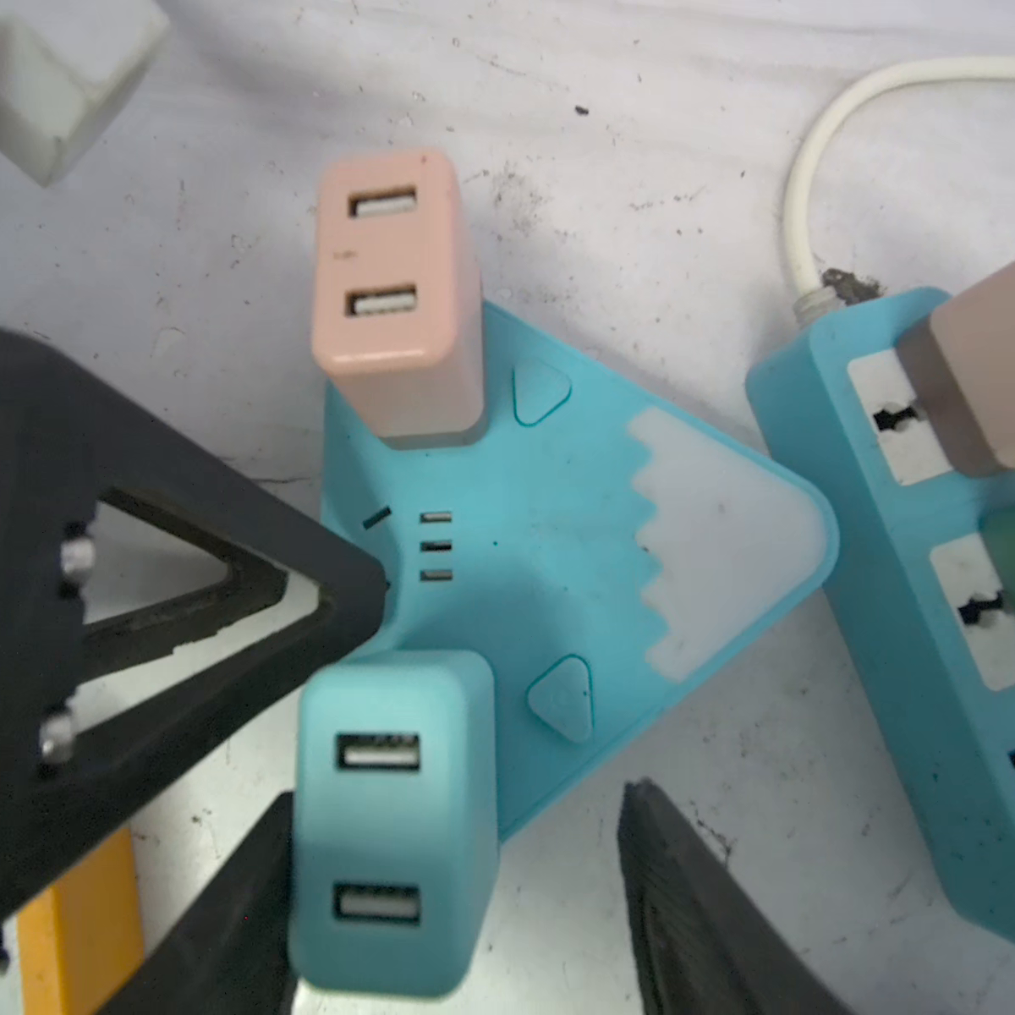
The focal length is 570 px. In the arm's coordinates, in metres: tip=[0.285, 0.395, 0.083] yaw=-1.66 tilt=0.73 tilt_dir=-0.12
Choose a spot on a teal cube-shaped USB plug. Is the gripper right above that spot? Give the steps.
Teal cube-shaped USB plug: at (398, 716)
Spot straight below the gripper: (458, 817)
Gap right in the image: about -0.009 m
Gap up in the image: about 0.017 m
Image right, in the arm's axes = (cos(yaw), sin(yaw)) = (cos(-1.66), sin(-1.66)) = (-0.089, -0.996)
Image up, in the arm's axes = (-sin(yaw), cos(yaw)) = (0.996, -0.089)
Move = gap right * image right + gap up * image up = -0.009 * (-0.089, -0.996) + 0.017 * (0.996, -0.089) = (0.018, 0.007) m
Goal = tip + move = (0.285, 0.395) + (0.018, 0.007) = (0.303, 0.402) m
Length of the move = sqrt(0.018^2 + 0.007^2) = 0.019 m
Lined up (within 0.02 m)? 0.019 < 0.02, so yes
